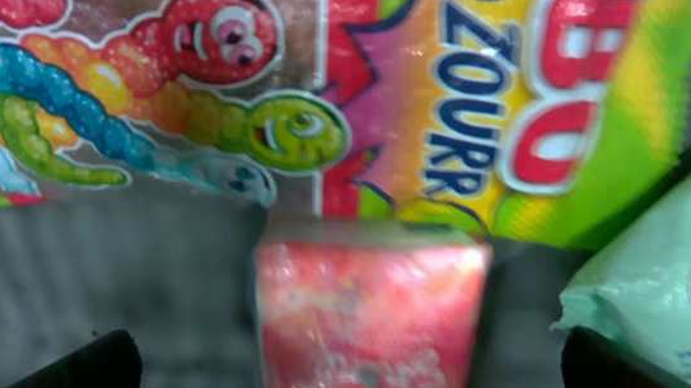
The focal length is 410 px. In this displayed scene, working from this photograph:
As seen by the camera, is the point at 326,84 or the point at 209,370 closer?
the point at 326,84

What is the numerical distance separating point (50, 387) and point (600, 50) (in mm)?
115

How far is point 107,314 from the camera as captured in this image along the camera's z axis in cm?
13.0

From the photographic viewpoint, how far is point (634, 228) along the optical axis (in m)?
0.10

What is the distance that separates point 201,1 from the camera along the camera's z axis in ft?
0.24

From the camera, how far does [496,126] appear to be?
8.5 centimetres

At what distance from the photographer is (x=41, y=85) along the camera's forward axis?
0.261 ft

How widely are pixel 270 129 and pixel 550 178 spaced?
0.06 meters

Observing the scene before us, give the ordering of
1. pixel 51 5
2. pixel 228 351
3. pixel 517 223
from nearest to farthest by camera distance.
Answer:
pixel 51 5 → pixel 517 223 → pixel 228 351

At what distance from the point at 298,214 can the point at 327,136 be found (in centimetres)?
2.1

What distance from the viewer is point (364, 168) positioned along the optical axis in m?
0.09

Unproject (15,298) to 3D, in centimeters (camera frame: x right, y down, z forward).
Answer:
(-10.2, 3.2, 12.8)

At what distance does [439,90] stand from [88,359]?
0.08 meters

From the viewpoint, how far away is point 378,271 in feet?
0.29

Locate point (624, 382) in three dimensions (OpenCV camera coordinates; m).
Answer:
(0.051, 0.035, 0.073)

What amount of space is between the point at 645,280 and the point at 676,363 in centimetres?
2.2

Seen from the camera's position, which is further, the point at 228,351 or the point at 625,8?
the point at 228,351

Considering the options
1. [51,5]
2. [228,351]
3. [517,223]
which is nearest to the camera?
[51,5]

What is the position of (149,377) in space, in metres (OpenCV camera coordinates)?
(-0.065, 0.061, 0.137)

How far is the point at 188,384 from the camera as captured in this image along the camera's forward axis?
135 millimetres

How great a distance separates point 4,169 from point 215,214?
0.149 ft

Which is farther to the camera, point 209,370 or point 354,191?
point 209,370

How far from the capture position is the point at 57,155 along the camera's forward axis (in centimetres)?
8.6
